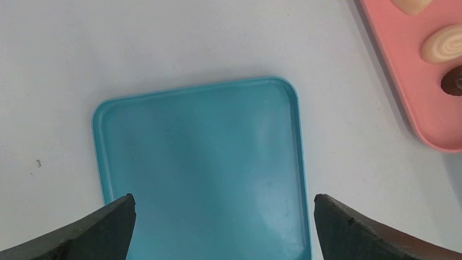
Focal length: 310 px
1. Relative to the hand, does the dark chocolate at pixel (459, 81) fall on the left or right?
right
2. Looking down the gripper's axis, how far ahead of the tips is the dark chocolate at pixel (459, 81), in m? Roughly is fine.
0.13
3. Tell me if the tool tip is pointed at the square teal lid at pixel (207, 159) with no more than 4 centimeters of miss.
No.
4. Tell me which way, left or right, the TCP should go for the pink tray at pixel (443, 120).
right
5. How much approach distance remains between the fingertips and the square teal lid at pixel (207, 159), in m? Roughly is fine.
0.11
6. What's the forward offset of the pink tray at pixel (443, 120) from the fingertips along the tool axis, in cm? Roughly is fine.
11
